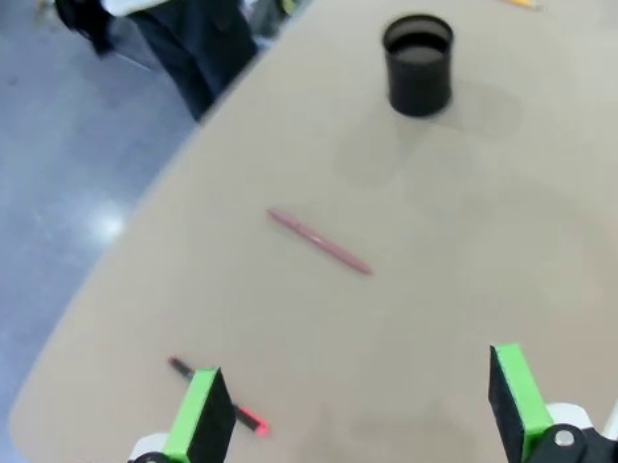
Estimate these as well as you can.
1. does the camera sit more than 8 inches from point (305, 316)
Yes
2. does the camera sit more than 13 inches from point (191, 344)
Yes
3. does the camera sit more than 8 inches from point (331, 311)
Yes
